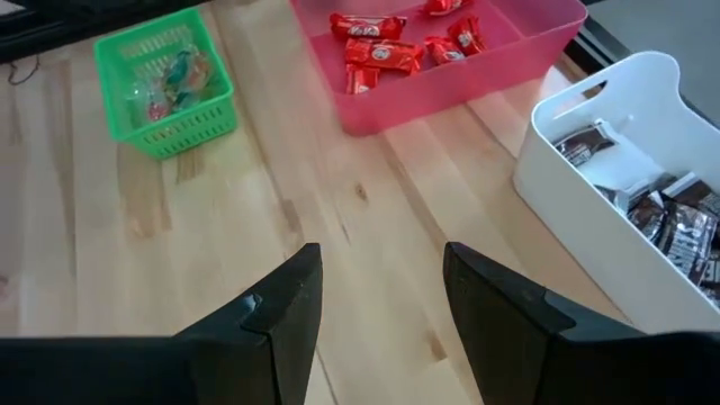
> Robot, how far are your fingertips from the red candy bar at pixel <349, 26>? Use cm. No need to be exact.
37
> Robot, how far are your fingertips from the red-wrapped candy bar at pixel <464, 32>? Use cm. No need to be exact.
37
> Robot, how far are your fingertips from the white basket at pixel <638, 102>? Use cm. No need to be exact.
33
